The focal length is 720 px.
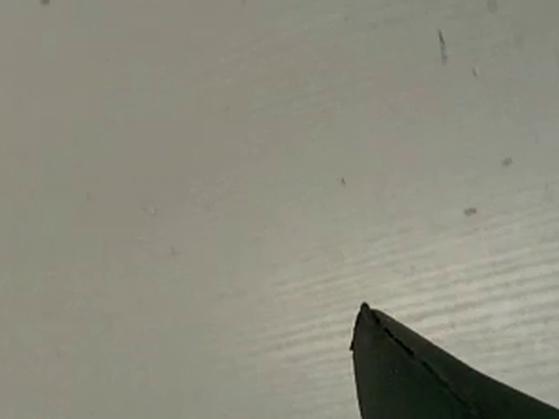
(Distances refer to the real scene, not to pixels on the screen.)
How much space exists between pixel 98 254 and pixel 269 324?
0.318 ft

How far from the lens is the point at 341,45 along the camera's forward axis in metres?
0.317

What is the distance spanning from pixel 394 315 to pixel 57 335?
0.162m

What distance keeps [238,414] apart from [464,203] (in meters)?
0.121

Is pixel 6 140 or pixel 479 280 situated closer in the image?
pixel 479 280

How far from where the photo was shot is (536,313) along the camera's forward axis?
257 mm

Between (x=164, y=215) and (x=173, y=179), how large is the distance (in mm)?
18

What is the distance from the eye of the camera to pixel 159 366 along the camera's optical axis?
30.9 centimetres

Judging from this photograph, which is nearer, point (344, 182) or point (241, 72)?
point (344, 182)

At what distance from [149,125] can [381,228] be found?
128mm

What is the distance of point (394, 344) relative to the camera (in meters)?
0.123

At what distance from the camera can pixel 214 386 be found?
29.6cm

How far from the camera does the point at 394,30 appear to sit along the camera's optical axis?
0.309 meters

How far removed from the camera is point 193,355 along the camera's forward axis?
0.304 metres

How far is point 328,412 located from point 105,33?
0.226m

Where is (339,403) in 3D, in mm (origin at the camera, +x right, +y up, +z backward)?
(22, -74, -274)

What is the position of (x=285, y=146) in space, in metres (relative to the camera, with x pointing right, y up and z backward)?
(0.002, 0.027, -0.314)

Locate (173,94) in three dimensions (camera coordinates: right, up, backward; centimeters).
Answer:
(-5.1, 5.5, -34.7)

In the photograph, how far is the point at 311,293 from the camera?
0.954 feet

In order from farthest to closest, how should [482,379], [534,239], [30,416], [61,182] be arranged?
[61,182] > [30,416] > [534,239] > [482,379]

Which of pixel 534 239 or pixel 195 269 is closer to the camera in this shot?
pixel 534 239

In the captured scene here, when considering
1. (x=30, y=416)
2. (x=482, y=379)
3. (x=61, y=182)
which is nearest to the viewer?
(x=482, y=379)

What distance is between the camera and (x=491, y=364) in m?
0.258
